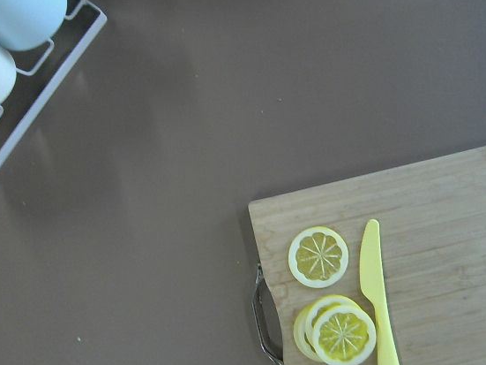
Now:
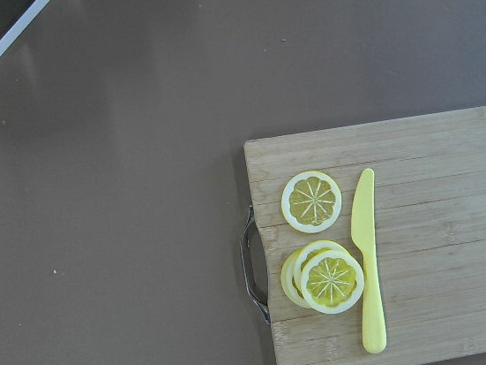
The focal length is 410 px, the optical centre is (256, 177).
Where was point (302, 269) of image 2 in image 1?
[313, 325]
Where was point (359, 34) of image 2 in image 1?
[353, 84]
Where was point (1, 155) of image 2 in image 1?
[26, 233]
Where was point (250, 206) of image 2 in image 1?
[258, 265]
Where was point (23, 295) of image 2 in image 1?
[57, 363]
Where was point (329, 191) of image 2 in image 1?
[335, 245]
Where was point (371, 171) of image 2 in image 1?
[376, 221]
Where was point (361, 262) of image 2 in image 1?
[372, 314]
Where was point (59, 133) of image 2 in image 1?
[76, 209]
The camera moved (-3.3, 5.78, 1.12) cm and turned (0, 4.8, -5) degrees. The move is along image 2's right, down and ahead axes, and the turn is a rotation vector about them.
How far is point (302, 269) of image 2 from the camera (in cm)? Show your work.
Match in image 1: (313, 325)
Lens distortion: small
Corrected for the turn = (313, 325) rotated by (0, -4.8, 5) degrees = (265, 327)
Shift in y = 327 - 269 = 58 px
Pixels from centre = 327 - 177 = 150 px
Depth = (focal length × move down - pixels from centre × move ahead) / shift = (410 × 5.78 - 150 × 1.12) / 58 = (2369.8 - 168) / 58 = 2201.8 / 58 = 38.0 cm
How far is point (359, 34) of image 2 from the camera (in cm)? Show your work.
Match in image 1: (353, 84)
Lens distortion: small
Corrected for the turn = (353, 84) rotated by (0, -4.8, 5) degrees = (325, 93)
Shift in y = 93 - 34 = 59 px
Pixels from centre = 93 - 177 = -84 px
Depth = (focal length × move down - pixels from centre × move ahead) / shift = (410 × 5.78 - (-84) × 1.12) / 59 = (2369.8 - (-94.08)) / 59 = 2463.88 / 59 = 41.8 cm
